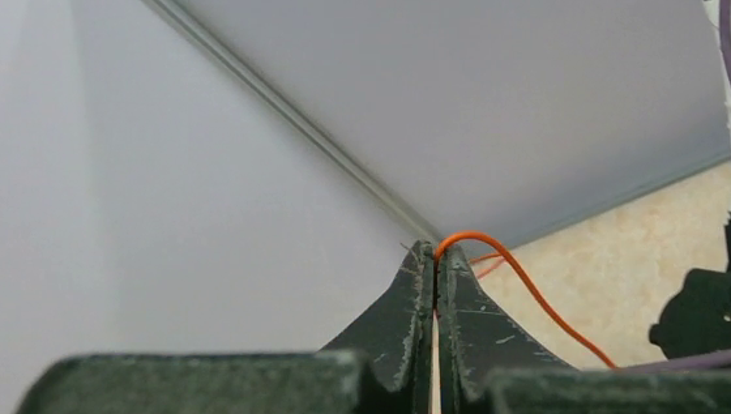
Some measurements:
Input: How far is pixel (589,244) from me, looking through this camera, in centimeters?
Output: I'd estimate 89.5 centimeters.
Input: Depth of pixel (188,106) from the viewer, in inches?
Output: It's about 36.8 inches away.
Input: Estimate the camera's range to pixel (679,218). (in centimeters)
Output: I'd estimate 78.2 centimeters.
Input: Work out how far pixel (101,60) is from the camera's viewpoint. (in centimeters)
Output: Depth: 86.9 centimeters.
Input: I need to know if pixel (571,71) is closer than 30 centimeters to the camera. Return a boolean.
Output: False
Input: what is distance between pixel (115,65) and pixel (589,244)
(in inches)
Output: Best guess: 31.0 inches.
